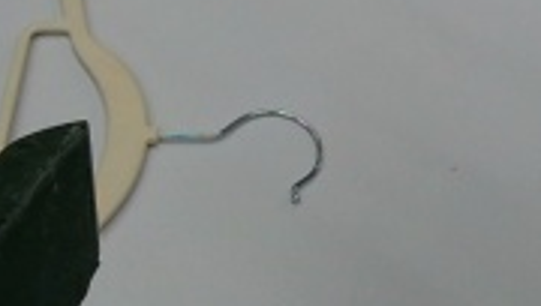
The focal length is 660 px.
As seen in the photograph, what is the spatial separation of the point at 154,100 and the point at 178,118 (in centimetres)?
1.7

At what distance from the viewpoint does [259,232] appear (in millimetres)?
282

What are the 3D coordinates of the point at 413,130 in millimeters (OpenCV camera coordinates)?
(69, -11, 317)

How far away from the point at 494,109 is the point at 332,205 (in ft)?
0.337

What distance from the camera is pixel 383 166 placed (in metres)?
0.304

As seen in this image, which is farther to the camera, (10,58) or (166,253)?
(10,58)

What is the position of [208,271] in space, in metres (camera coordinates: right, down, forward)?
(-0.025, 0.048, 0.270)

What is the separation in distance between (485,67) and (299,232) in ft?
0.467

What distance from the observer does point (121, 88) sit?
323 millimetres

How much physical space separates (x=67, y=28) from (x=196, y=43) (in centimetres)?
6.9

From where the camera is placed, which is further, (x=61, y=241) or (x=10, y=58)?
(x=10, y=58)

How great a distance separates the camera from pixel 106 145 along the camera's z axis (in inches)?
11.95

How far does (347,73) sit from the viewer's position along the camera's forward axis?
33.8cm

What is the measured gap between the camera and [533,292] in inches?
10.60

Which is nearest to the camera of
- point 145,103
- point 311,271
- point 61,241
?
point 61,241

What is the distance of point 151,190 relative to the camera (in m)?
0.291

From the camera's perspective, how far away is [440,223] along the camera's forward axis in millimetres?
287
